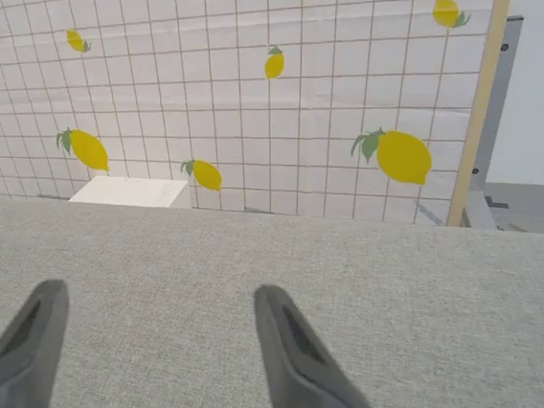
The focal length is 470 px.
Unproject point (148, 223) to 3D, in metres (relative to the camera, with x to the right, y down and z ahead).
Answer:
(-0.095, 0.015, 0.368)

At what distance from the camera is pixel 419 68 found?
2.577 ft

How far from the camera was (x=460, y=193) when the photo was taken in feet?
2.848

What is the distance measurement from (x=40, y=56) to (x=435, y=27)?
67.3 centimetres

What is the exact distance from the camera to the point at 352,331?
0.254m

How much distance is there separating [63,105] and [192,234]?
2.335 ft

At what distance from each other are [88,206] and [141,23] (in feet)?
1.704

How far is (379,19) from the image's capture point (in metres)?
0.764

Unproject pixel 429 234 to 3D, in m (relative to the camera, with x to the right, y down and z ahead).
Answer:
(0.102, 0.022, 0.355)

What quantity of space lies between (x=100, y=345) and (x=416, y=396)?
0.502 feet

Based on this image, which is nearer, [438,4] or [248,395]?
[248,395]

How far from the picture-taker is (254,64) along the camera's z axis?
82.2cm

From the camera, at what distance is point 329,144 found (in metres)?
0.865

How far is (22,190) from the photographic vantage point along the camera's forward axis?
1.042 meters

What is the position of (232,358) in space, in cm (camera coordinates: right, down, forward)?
(-1.8, 7.7, 23.3)

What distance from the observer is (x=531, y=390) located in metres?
0.227

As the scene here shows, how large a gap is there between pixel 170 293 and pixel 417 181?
661mm

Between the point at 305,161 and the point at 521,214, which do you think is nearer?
the point at 305,161

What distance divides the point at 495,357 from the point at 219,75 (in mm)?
691

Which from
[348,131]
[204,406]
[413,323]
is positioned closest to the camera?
[204,406]

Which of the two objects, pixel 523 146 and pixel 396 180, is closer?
pixel 396 180

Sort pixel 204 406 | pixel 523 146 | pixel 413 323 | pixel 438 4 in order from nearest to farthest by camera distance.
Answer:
pixel 204 406
pixel 413 323
pixel 438 4
pixel 523 146

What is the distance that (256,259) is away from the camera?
0.319m
